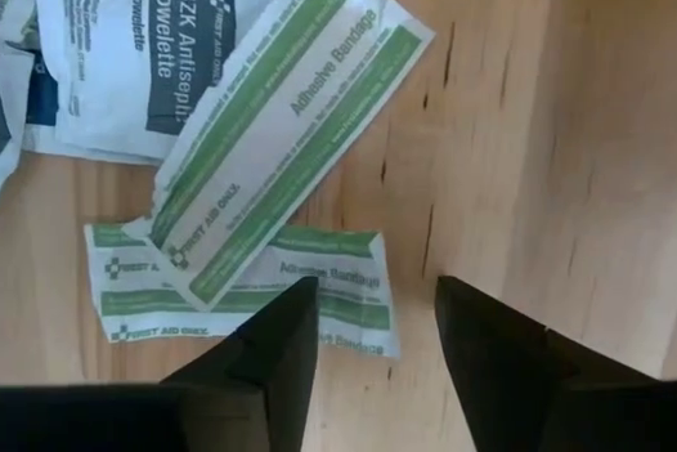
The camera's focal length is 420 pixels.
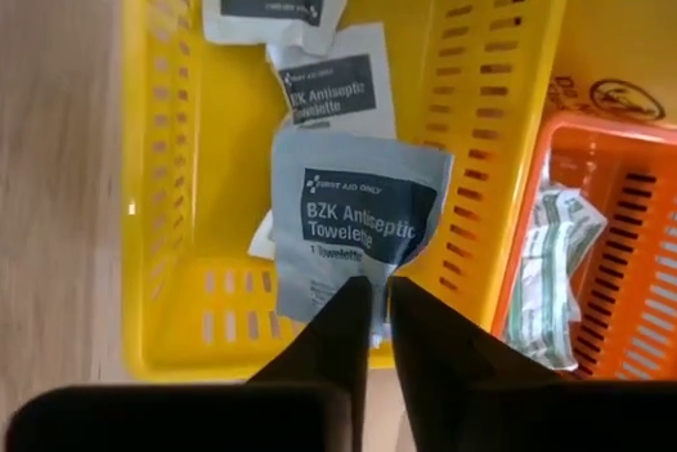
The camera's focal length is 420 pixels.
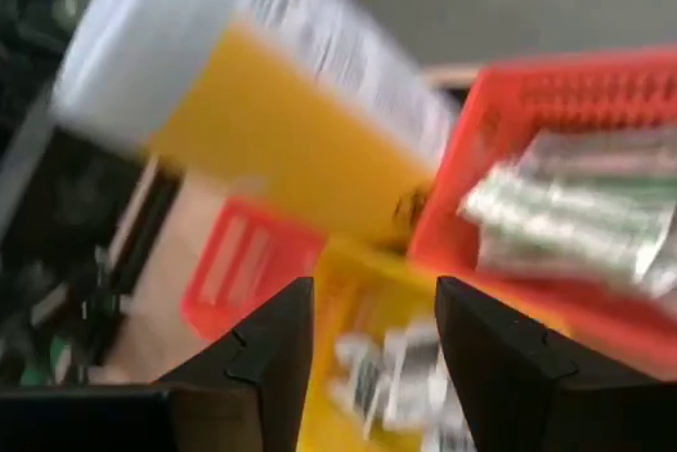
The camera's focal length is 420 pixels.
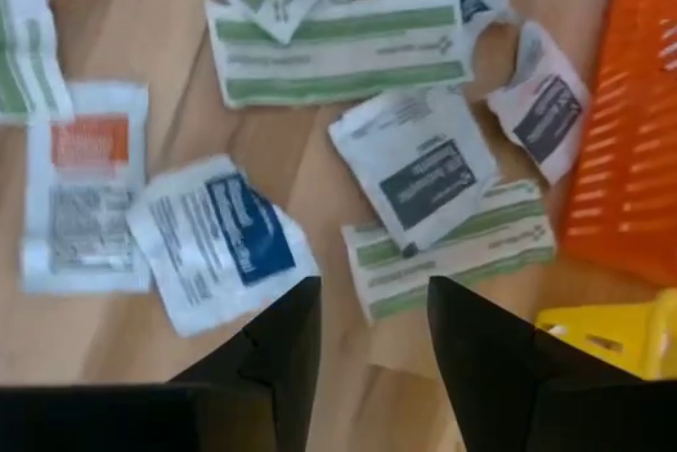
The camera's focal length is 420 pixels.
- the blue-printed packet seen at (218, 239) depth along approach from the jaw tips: 1.0 inches.
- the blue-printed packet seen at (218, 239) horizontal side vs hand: Left.
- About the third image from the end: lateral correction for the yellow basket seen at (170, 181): Left.
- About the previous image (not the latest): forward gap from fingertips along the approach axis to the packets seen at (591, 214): 3.0 inches.
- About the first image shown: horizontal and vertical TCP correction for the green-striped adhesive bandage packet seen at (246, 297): 1.5 inches left, then 0.2 inches down.
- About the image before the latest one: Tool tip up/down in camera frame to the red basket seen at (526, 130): Up.
